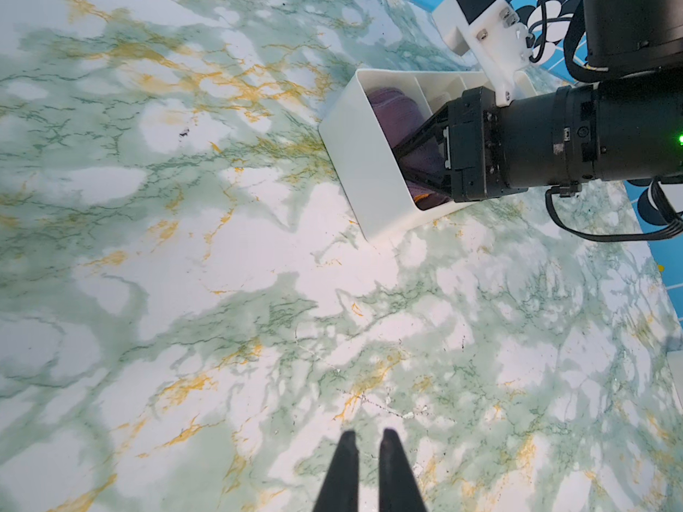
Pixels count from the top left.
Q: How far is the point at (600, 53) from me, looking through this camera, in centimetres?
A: I'd estimate 18.4 centimetres.
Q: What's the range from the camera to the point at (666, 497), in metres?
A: Depth: 0.428 metres.
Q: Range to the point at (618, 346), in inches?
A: 18.9 inches.
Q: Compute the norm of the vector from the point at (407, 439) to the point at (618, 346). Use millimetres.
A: It comes to 379 millimetres.
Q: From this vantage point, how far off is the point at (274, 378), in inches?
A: Roughly 9.8 inches from the viewpoint.
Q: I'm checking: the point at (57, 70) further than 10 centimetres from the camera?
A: yep
